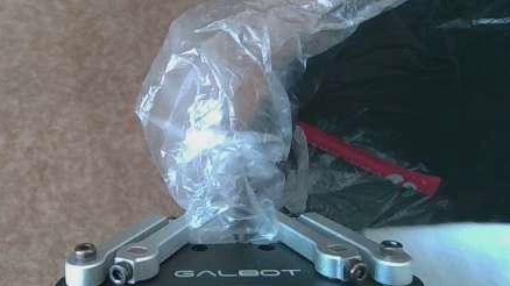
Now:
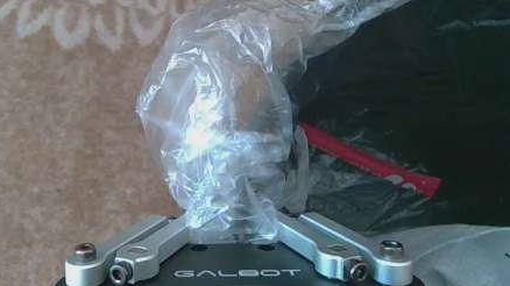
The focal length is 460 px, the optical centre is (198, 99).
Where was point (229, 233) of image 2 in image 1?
moved
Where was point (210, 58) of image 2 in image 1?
moved
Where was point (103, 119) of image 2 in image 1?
out of view
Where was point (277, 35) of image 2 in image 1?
moved
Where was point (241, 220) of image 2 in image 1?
moved
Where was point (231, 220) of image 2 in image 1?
moved
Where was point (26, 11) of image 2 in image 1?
out of view
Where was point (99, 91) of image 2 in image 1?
out of view
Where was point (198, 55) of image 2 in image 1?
moved
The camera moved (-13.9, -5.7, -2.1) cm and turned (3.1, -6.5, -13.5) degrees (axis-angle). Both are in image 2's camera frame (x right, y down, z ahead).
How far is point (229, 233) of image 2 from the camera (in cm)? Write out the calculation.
In image 1: it moved, so can't triangulate
Depth: about 15.1 cm
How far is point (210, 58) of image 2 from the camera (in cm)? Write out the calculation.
In image 1: it moved, so can't triangulate
Depth: about 14.8 cm
